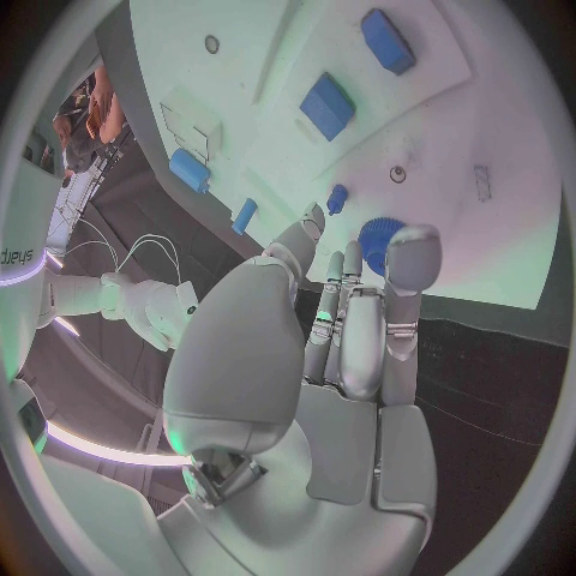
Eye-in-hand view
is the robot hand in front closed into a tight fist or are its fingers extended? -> its fingers are extended out toward the table.
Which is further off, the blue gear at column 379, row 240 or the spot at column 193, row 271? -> the spot at column 193, row 271
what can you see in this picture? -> a robot hand, blue parts, a white table, another robot arm, a person in the background
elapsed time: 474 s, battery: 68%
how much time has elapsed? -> 474 s
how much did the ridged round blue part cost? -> i can't tell what it cost from a photo.
